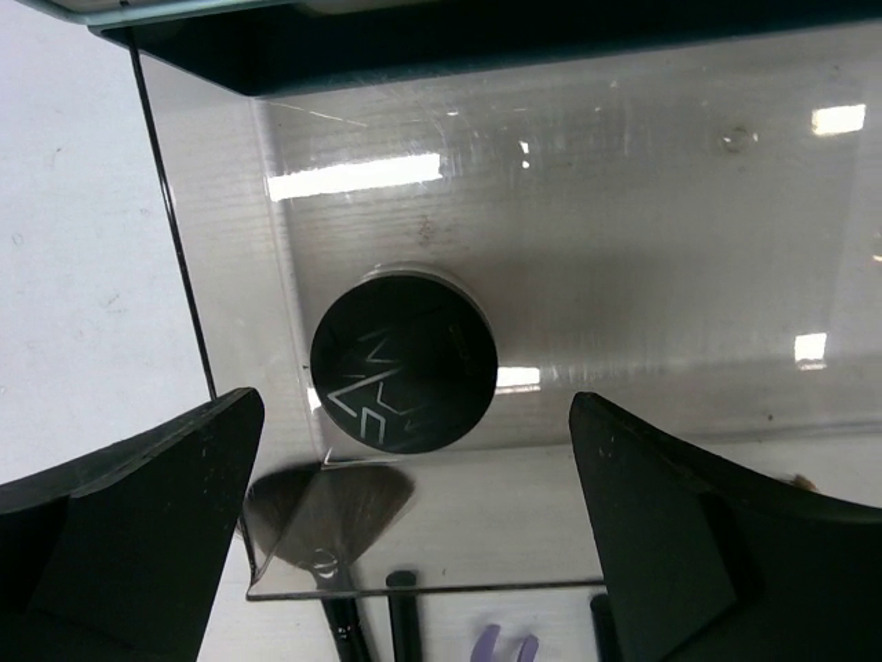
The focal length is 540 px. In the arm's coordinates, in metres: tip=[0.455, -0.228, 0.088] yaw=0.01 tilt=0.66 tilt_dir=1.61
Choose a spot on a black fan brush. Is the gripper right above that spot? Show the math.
Black fan brush: pixel (313, 516)
Going straight down, the gripper lands at: (420, 375)
Gap right in the picture ≈ -0.048 m
Gap up in the picture ≈ -0.075 m
Picture right, in the arm's axes = (cos(yaw), sin(yaw)) = (cos(0.01), sin(0.01)) = (1.000, 0.010)
Picture up, in the arm's axes = (-sin(yaw), cos(yaw)) = (-0.010, 1.000)
Move = gap right × picture right + gap up × picture up = -0.048 × (1.000, 0.010) + (-0.075) × (-0.010, 1.000) = (-0.047, -0.075) m
Goal = tip + move = (0.455, -0.228) + (-0.047, -0.075) = (0.408, -0.303) m
Distance to move = √((-0.047)² + (-0.075)²) = 0.089 m
Lined up (within 0.02 m)? 0.089 ≥ 0.02, so no
